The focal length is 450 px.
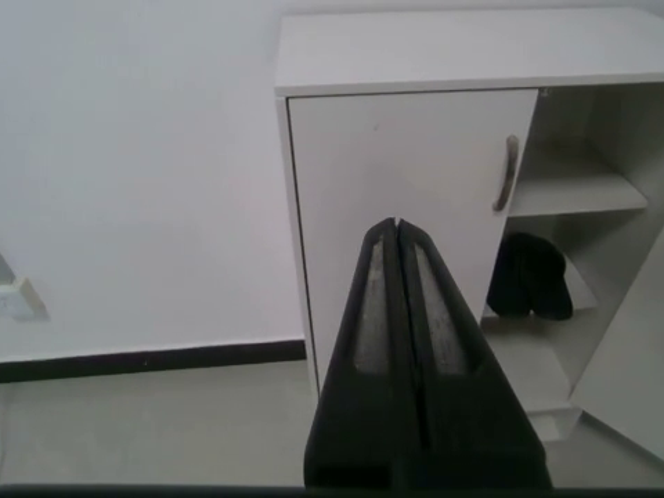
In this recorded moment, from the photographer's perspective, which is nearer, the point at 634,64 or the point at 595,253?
the point at 634,64

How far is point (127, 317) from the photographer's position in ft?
3.623

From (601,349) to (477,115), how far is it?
0.584 meters

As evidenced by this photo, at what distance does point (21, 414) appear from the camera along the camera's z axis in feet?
3.785

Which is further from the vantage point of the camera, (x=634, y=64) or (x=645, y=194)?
(x=645, y=194)

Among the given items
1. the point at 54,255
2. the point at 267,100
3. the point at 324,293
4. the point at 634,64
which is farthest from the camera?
the point at 54,255

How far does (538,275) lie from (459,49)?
0.522 metres

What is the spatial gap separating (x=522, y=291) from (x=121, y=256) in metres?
0.835

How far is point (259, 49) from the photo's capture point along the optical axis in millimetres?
735

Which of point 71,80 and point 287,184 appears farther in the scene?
point 71,80

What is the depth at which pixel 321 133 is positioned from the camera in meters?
0.484

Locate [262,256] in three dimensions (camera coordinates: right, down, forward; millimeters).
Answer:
(-153, 17, 1010)

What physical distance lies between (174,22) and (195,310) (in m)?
0.643

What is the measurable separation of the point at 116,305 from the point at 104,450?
0.345 metres

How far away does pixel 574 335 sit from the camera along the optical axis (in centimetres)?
92.5

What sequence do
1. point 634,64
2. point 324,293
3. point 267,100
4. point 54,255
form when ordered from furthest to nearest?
point 54,255 → point 267,100 → point 324,293 → point 634,64

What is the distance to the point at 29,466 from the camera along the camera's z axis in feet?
3.473

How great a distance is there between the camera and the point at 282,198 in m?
0.910

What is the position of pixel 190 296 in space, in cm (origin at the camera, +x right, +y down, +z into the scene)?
(-33.1, 11.2, 107.5)

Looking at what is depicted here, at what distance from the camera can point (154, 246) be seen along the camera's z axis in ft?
3.204

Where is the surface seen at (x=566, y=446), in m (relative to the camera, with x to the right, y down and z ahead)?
(0.565, 0.475, 1.037)

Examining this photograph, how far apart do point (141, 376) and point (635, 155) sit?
122.6 centimetres

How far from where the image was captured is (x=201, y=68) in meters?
0.752
